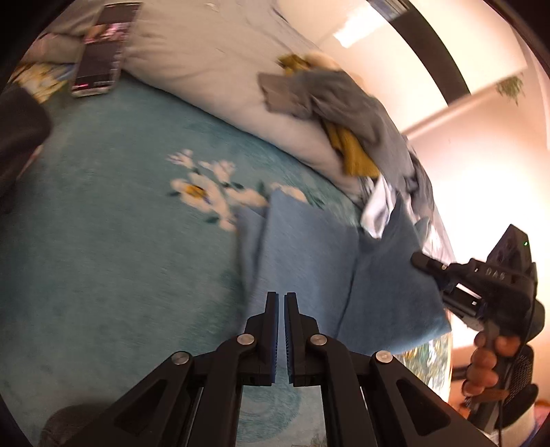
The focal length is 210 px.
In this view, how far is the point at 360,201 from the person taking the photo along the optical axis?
1.405ft

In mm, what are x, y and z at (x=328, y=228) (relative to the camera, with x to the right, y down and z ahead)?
(83, -19, 336)

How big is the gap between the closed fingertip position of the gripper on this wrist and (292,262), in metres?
0.138

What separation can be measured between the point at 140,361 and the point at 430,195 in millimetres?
792

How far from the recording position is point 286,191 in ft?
1.083

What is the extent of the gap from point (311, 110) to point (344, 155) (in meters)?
0.104

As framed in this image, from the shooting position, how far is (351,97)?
1.045 ft

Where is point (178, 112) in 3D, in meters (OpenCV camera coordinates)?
(-0.150, -0.194, 0.250)

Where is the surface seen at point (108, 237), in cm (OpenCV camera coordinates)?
(-17.4, -0.3, 16.6)

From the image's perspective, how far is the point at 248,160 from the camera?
0.998 ft

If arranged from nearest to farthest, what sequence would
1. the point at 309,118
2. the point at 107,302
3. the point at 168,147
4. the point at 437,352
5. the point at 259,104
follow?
the point at 107,302 < the point at 168,147 < the point at 259,104 < the point at 309,118 < the point at 437,352

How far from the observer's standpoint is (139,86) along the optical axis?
214mm

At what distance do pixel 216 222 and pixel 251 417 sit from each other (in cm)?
24.4

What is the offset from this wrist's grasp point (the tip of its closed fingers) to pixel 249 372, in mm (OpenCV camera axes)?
(-10, 12, -66)

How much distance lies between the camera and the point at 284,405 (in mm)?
213

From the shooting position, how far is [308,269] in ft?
0.909

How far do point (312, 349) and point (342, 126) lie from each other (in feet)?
1.244

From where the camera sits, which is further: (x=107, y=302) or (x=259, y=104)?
(x=259, y=104)

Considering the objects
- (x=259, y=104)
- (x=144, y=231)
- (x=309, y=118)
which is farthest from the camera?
(x=309, y=118)

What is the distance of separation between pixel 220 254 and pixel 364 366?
203mm

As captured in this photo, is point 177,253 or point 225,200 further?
point 225,200

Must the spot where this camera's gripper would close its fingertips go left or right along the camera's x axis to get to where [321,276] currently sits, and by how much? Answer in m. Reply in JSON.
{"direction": "right", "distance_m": 0.060}

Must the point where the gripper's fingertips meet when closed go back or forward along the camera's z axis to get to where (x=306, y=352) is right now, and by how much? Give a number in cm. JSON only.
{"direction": "back", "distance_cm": 5.6}

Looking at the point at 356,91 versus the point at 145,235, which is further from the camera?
the point at 356,91

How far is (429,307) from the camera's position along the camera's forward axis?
0.178 metres

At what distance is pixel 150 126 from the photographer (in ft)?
0.719

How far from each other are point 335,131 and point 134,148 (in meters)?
0.341
